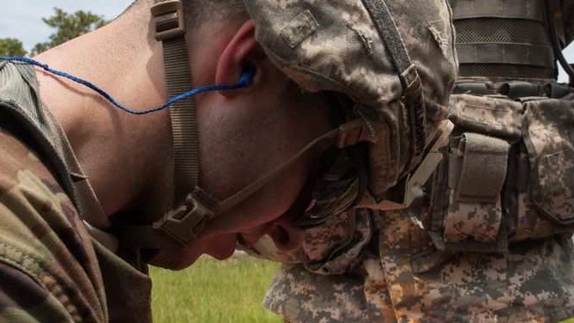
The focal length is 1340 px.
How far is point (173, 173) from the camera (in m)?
1.129
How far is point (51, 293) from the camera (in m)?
0.924
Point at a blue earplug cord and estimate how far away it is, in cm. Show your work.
Position in the image: (117, 105)
Edges: (1, 58), (248, 87)
Size in pixels = sqrt((248 - 1)**2 + (87 - 58)**2) = 249 px
True size ~ 20.9 cm
Distance = focal length * true size / size in pixels = 1340 * 20.9 / 249 = 112.5 cm
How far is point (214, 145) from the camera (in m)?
1.128
